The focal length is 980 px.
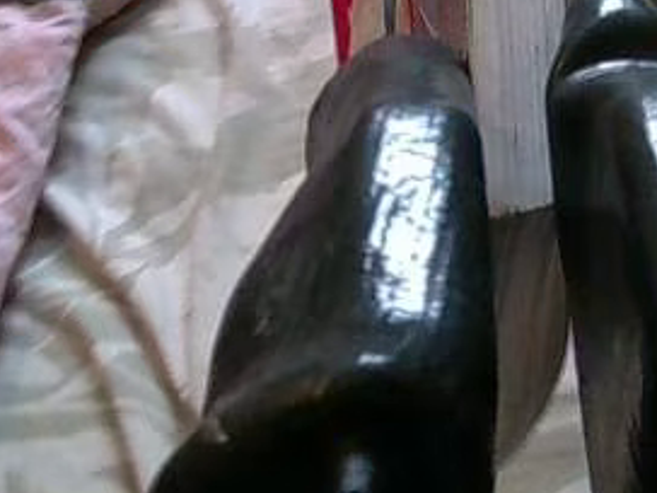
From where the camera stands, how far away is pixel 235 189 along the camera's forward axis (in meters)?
0.384

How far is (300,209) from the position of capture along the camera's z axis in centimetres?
6.8

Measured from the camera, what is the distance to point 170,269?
0.362 metres

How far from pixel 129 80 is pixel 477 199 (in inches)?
15.44

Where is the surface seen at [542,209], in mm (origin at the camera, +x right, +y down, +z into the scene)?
(17, -3, 76)

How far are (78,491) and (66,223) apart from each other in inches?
4.38

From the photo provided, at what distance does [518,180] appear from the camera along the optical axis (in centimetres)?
7.5

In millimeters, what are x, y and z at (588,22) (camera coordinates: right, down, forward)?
(21, -18, 76)

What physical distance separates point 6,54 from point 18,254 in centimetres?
9.5

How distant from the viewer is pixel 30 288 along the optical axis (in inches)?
14.60

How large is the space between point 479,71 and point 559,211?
0.043 feet

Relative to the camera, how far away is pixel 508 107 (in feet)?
0.249

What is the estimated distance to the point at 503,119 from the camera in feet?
0.248

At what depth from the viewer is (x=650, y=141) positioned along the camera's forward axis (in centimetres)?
6.4

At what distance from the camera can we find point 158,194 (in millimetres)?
390

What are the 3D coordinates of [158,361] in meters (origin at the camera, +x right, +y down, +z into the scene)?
(-0.055, 0.037, 0.338)
